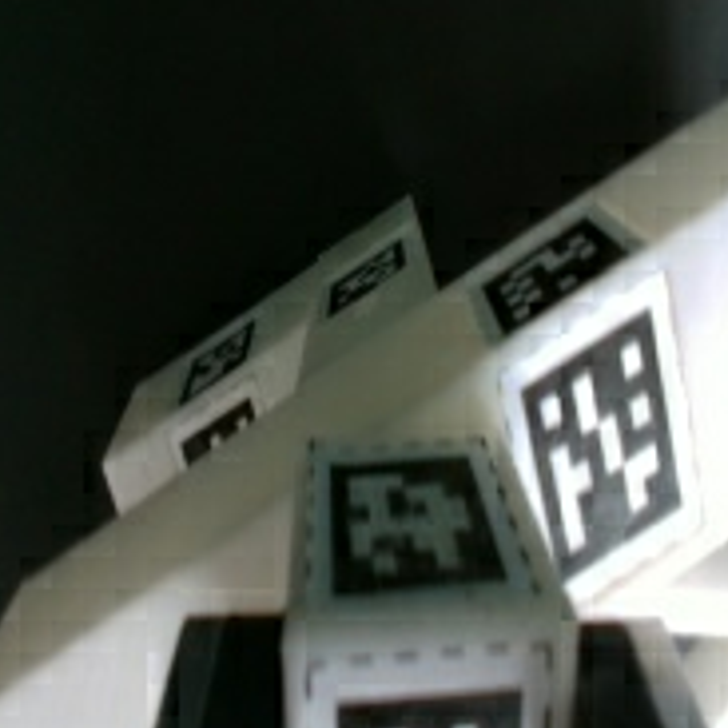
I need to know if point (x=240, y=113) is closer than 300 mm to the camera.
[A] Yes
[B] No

A

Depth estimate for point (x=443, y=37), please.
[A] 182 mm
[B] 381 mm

A

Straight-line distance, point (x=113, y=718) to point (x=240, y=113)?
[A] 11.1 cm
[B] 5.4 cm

A

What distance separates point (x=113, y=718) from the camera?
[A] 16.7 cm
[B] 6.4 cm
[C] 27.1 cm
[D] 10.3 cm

D

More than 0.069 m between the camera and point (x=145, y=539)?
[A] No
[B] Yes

B

